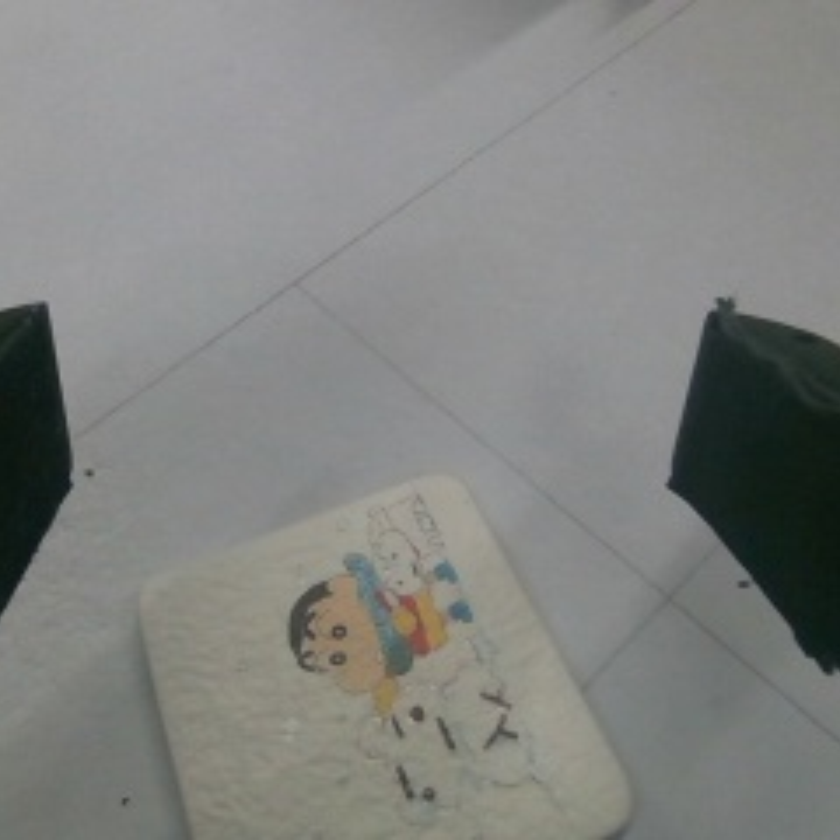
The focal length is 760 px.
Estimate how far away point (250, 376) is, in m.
0.151
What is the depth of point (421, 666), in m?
0.114
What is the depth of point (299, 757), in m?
0.109
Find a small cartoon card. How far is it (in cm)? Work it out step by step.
Location: (376, 715)
Edges: (169, 744), (556, 647)
Size in pixels = √((556 − 169)² + (744 − 647)²) = 399 px
Physical size ≈ 6.0 cm
Depth = focal length × physical size ÷ size in pixels = 760 × 6.0 ÷ 399 = 11.4 cm
